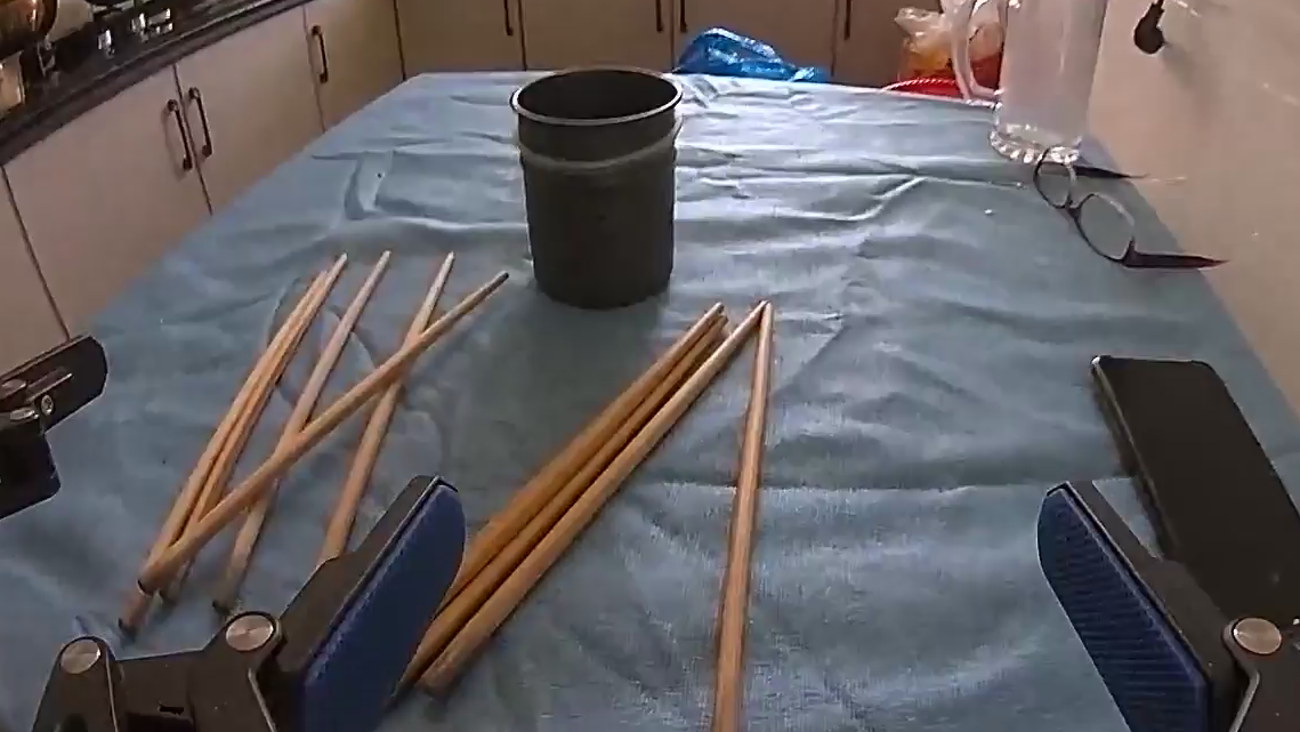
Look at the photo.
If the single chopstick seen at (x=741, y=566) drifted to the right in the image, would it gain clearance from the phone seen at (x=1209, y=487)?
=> no
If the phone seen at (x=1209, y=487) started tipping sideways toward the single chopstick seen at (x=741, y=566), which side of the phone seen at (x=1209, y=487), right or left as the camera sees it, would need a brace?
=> left
